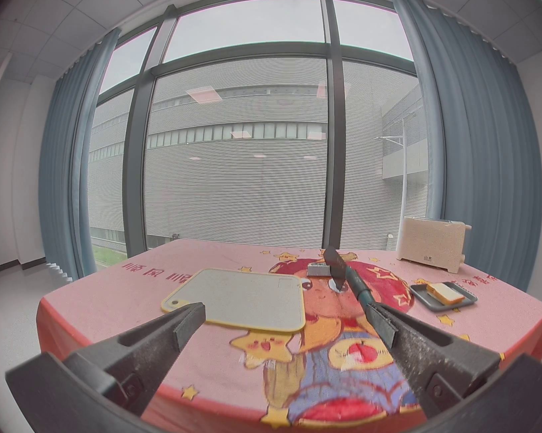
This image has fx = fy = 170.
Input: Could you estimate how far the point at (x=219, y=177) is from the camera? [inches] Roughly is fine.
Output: 42 in from the camera.
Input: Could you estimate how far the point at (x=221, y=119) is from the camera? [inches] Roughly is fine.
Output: 40 in from the camera.
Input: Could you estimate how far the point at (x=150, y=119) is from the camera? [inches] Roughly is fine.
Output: 44 in from the camera.
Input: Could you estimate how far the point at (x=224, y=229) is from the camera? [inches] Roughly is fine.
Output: 43 in from the camera.
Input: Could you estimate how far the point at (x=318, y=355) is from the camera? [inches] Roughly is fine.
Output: 7 in from the camera.
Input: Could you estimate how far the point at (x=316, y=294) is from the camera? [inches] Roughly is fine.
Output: 14 in from the camera.
